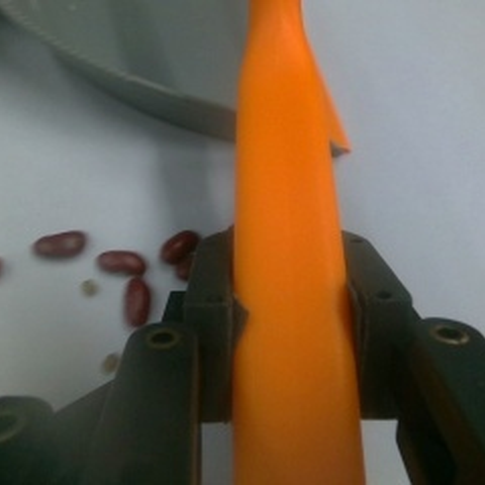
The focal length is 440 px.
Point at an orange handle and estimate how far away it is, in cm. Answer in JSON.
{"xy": [298, 435], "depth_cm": 6.9}
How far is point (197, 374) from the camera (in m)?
0.06
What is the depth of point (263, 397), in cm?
7.3
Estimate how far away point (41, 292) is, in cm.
13.6
